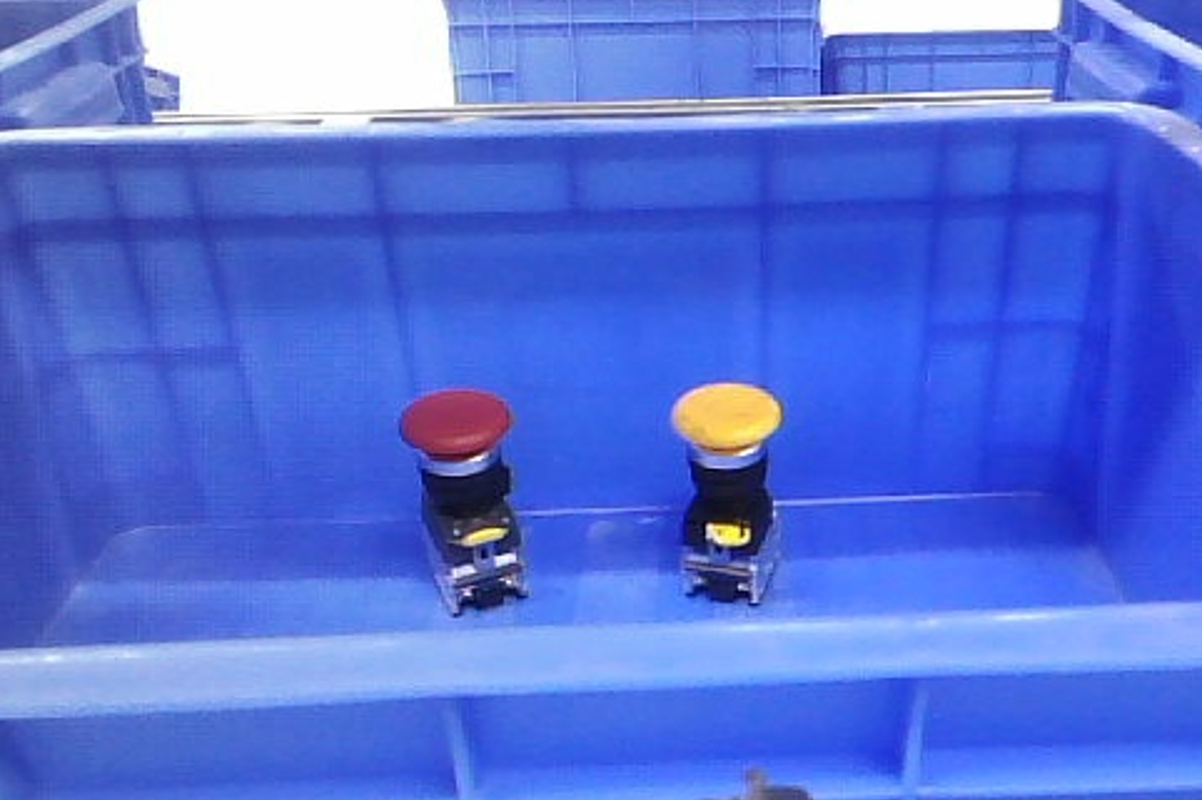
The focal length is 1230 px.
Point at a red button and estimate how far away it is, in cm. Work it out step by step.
Pixel: (452, 424)
Opposite edges: (400, 424), (509, 424)
Size in the image = 509 - 400 = 109 px
Real size ≈ 3.8 cm
Distance = focal length · real size / size in the image = 1230 · 3.8 / 109 = 42.9 cm
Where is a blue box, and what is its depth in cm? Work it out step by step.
Pixel: (674, 43)
Opposite edges: (453, 49), (819, 42)
Size in the image = √((819 - 453)² + (49 - 42)²) = 366 px
Real size ≈ 41.8 cm
Distance = focal length · real size / size in the image = 1230 · 41.8 / 366 = 140.5 cm
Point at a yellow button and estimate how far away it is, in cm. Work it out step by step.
Pixel: (729, 417)
Opposite edges: (672, 417), (781, 417)
Size in the image = 781 - 672 = 109 px
Real size ≈ 3.8 cm
Distance = focal length · real size / size in the image = 1230 · 3.8 / 109 = 42.9 cm
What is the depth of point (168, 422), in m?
0.483
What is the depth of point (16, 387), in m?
0.440
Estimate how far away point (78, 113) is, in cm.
61.3
